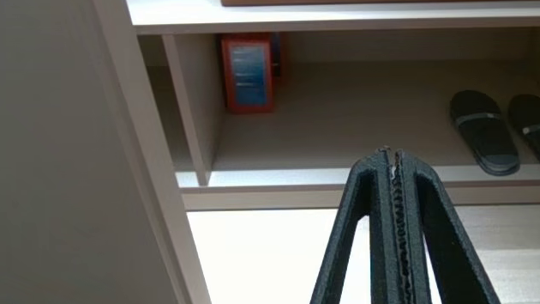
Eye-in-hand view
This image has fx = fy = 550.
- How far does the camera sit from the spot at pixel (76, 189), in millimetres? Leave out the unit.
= 652
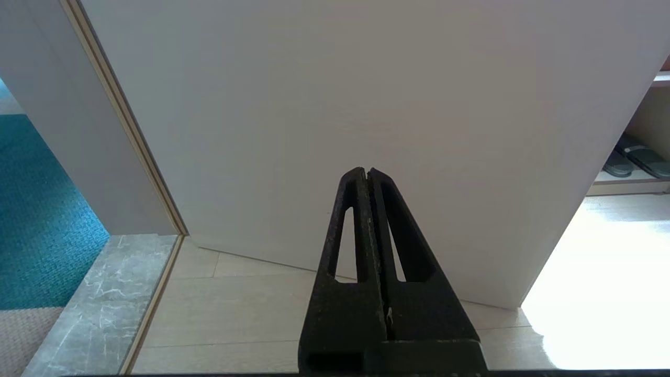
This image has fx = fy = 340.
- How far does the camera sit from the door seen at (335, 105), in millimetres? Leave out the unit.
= 619
